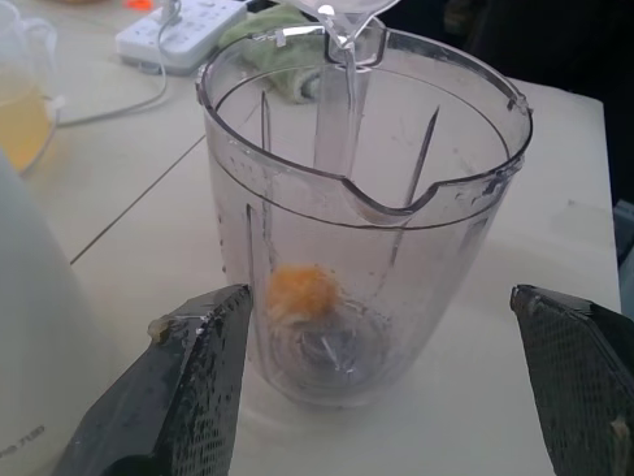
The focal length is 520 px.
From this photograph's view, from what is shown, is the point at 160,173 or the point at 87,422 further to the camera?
the point at 160,173

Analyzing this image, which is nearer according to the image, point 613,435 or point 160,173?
point 613,435

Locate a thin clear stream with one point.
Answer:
(343, 103)

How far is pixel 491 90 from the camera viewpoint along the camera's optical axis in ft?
0.70

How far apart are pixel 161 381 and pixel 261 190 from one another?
103 millimetres

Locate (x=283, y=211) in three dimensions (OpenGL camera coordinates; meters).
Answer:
(-0.010, 0.008, -0.163)

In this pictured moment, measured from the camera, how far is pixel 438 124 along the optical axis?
23.9 centimetres

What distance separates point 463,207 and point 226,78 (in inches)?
4.14

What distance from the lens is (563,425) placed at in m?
0.08

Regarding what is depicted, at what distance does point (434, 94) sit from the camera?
236 mm

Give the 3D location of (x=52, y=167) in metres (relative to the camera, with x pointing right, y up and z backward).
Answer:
(-0.214, 0.057, -0.424)

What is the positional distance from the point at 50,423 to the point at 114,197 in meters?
0.21

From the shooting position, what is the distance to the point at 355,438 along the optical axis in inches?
10.94

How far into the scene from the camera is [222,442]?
0.08 meters

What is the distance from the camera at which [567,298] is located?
0.284ft

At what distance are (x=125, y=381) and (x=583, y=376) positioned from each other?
2.51 inches

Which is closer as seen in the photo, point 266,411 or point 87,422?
point 87,422

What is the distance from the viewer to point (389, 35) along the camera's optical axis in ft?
0.78
